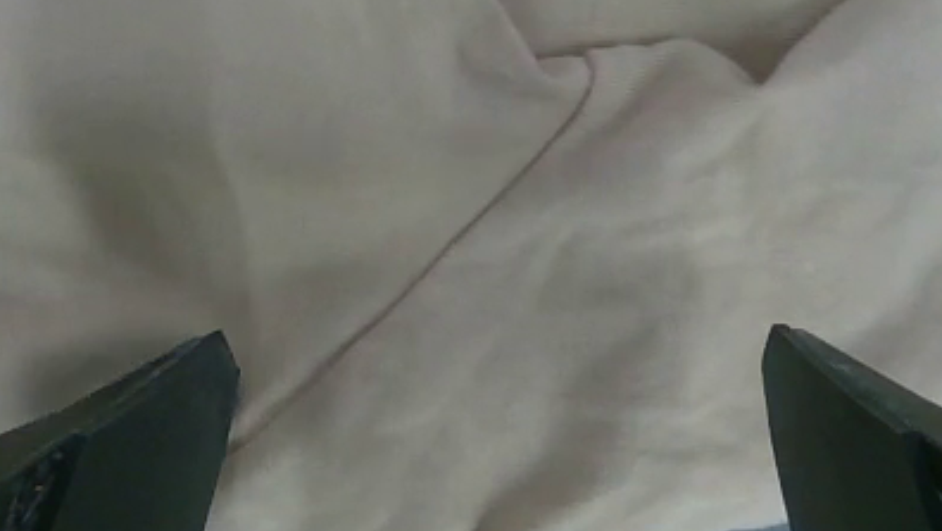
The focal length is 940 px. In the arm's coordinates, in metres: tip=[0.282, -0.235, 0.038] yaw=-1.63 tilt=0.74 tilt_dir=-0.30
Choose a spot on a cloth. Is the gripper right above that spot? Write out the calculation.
Cloth: at (488, 41)
Spot straight below the gripper: (470, 323)
Gap right in the picture ≈ 0.004 m
Gap up in the picture ≈ 0.050 m
Picture right, in the arm's axes = (cos(yaw), sin(yaw)) = (cos(-1.63), sin(-1.63)) = (-0.059, -0.998)
Picture up, in the arm's axes = (-sin(yaw), cos(yaw)) = (0.998, -0.059)
Move = gap right × picture right + gap up × picture up = 0.004 × (-0.059, -0.998) + 0.050 × (0.998, -0.059) = (0.050, -0.007) m
Target = tip + move = (0.282, -0.235) + (0.050, -0.007) = (0.332, -0.242) m
Distance to move = √(0.050² + (-0.007)²) = 0.050 m
Lined up (within 0.02 m)? 0.050 ≥ 0.02, so no
